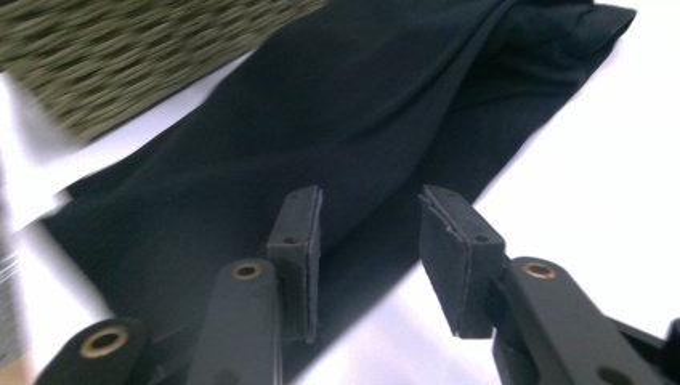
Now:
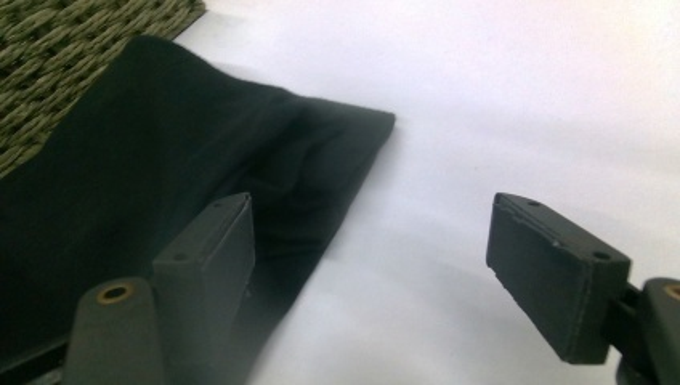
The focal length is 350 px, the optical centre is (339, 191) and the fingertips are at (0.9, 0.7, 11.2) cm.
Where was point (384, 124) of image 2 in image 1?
[626, 16]
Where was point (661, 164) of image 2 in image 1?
out of view
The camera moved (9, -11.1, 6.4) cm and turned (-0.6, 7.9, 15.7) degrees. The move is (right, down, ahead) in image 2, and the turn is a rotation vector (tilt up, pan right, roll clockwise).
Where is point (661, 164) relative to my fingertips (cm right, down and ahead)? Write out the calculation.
Same point in image 1: out of view, so can't triangulate
Depth ≈ 13.7 cm
Right of the camera ≈ 12.8 cm
Down from the camera ≈ -1.1 cm
From the fingertips = (right, down, depth) − fingertips = (12.8, -1.1, 13.7) − (0.9, 0.7, 11.2) = (11.9, -1.8, 2.5) cm
Between the fingers? no
